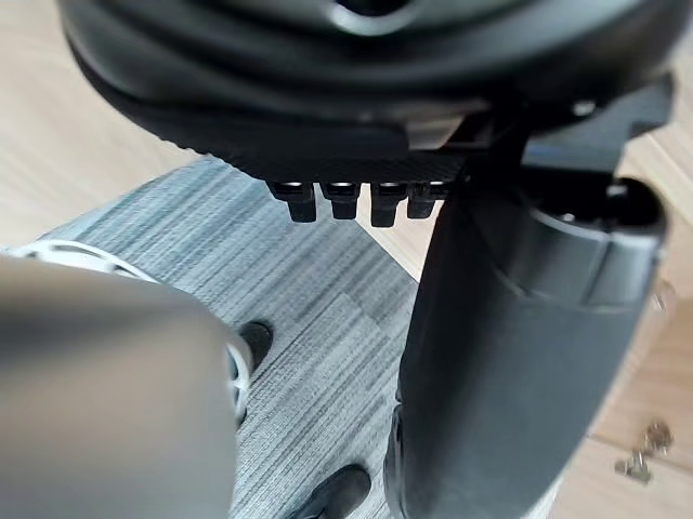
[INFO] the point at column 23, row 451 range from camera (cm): 10.5
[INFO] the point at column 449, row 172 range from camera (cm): 7.2
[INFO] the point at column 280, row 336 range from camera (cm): 59.6
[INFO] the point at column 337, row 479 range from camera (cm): 57.5
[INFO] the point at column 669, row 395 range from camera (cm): 53.5
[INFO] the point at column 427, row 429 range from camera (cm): 6.2
